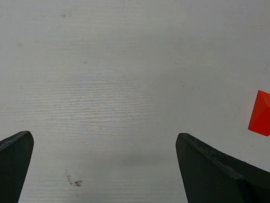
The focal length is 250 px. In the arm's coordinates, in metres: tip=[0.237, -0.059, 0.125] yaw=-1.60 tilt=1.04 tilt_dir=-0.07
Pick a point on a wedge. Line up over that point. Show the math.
Wedge: pixel (267, 112)
Where the gripper would land: (100, 142)
Gap right in the image ≈ 0.174 m
Gap up in the image ≈ 0.032 m
Image right, in the arm's axes = (cos(yaw), sin(yaw)) = (cos(-1.60), sin(-1.60)) = (-0.029, -1.000)
Image up, in the arm's axes = (-sin(yaw), cos(yaw)) = (1.000, -0.029)
Move = gap right · image right + gap up · image up = 0.174 · (-0.029, -1.000) + 0.032 · (1.000, -0.029) = (0.027, -0.175) m
New position = tip + move = (0.237, -0.059) + (0.027, -0.175) = (0.264, -0.234) m
Length of the move = √(0.027² + (-0.175)²) = 0.177 m
Lined up before moving (within 0.02 m)? 0.177 ≥ 0.02, so no
